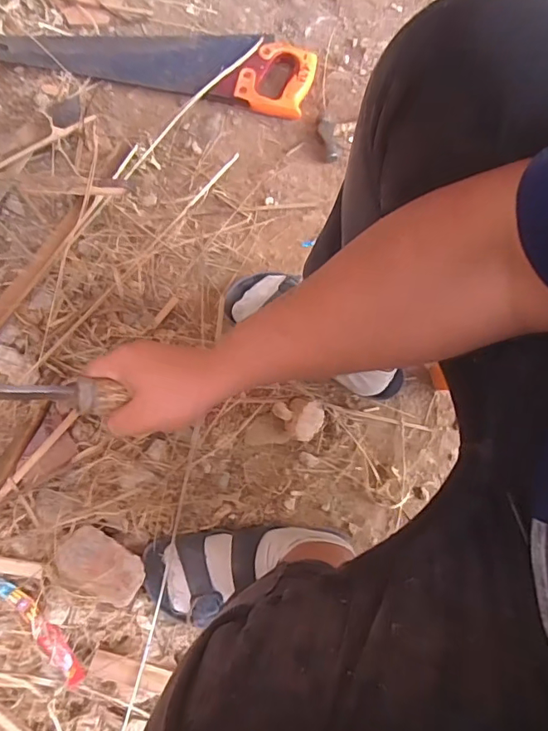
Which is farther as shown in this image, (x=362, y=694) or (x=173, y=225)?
(x=173, y=225)

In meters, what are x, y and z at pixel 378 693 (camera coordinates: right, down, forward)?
(0.052, 0.171, 0.278)

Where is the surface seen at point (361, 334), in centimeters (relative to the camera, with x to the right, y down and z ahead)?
(5.6, -2.3, 34.3)

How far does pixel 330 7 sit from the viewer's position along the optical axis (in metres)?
0.84

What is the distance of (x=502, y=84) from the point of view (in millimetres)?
328

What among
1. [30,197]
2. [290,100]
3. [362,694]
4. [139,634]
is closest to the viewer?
[362,694]

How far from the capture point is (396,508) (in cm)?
71.7

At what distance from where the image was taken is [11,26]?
0.75 meters

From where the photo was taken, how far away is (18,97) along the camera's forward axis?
73.5 centimetres

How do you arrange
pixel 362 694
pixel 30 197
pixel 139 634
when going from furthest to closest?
pixel 30 197 → pixel 139 634 → pixel 362 694

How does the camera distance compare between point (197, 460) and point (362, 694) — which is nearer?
point (362, 694)

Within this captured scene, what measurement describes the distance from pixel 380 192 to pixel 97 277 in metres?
0.45

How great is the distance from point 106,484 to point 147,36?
0.73m

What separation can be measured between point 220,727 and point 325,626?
8.0cm

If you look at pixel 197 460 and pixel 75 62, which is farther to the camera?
pixel 75 62

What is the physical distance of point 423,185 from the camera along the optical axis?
0.36 metres

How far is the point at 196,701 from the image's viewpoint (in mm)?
272

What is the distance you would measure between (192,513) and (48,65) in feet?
2.38

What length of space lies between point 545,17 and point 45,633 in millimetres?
762

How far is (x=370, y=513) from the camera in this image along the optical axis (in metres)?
0.71

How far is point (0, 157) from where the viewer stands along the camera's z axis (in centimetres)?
66.7

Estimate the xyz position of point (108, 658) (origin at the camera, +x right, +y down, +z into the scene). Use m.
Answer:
(-0.200, 0.341, 0.577)

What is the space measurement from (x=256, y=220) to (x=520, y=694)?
24.44 inches
